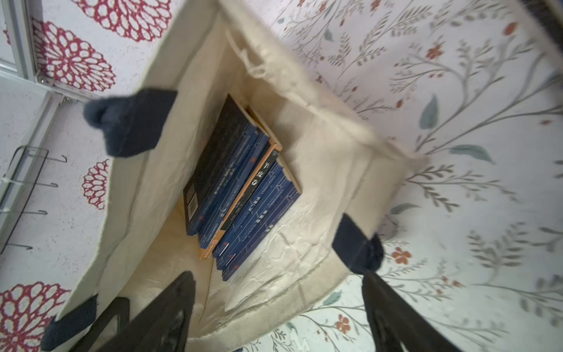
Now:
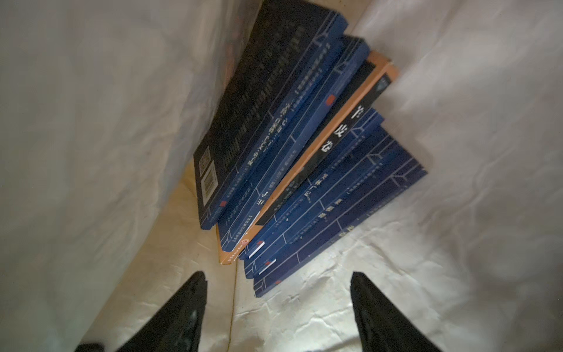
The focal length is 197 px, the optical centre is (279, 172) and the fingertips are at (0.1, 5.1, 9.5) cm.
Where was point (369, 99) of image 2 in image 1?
[270, 159]
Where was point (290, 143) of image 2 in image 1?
[236, 181]
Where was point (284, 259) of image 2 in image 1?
[239, 252]
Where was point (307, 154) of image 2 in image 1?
[244, 187]
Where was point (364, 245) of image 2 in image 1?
[277, 235]
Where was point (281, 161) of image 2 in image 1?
[232, 191]
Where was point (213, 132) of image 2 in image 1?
[196, 174]
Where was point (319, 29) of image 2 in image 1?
[244, 129]
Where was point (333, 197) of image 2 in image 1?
[262, 210]
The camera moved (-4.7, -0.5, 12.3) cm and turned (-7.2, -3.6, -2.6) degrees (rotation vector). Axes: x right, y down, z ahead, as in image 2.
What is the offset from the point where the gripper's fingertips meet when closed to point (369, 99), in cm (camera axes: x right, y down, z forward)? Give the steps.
Match in image 1: (270, 159)
Lens distortion: small
Corrected for the turn = (270, 159) rotated by (7.2, 3.6, 2.6) degrees = (284, 134)
Parallax in x = 284 − 369 = -85 px
Pixels from centre = 284 − 279 = 5 px
Depth = (focal length × move right − pixels from centre × move ahead) ÷ parallax = (197 × (-4.7) − 5 × 12.3) ÷ (-85) = (-925.9 − 61.5) ÷ (-85) = -987.4 ÷ (-85) = 11.6 cm
Right of the camera ≈ 5.3 cm
Down from the camera ≈ -4.0 cm
From the fingertips = (right, down, depth) − fingertips = (5.3, -4.0, 11.6) − (0.1, 5.1, 9.5) = (5.2, -9.1, 2.1) cm
Is that point where the fingertips would close? no
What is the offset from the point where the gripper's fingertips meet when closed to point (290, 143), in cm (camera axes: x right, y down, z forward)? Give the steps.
Match in image 1: (236, 181)
Lens distortion: small
Corrected for the turn = (236, 181) rotated by (7.2, 3.6, 2.6) degrees = (249, 155)
Parallax in x = 249 − 290 = -41 px
Pixels from centre = 249 − 279 = -30 px
Depth = (focal length × move right − pixels from centre × move ahead) ÷ parallax = (197 × (-4.7) − (-30) × 12.3) ÷ (-41) = (-925.9 − (-369)) ÷ (-41) = -556.9 ÷ (-41) = 13.6 cm
Right of the camera = (x − centre x) × depth ÷ focal length = (290 − 279) × 13.6 ÷ 197 = 0.8 cm
Down from the camera = (y − centre y) × depth ÷ focal length = (143 − 172) × 13.6 ÷ 197 = -2.0 cm
From the fingertips = (right, down, depth) − fingertips = (0.8, -2.0, 13.6) − (0.1, 5.1, 9.5) = (0.7, -7.1, 4.1) cm
Is that point where the fingertips would close? no
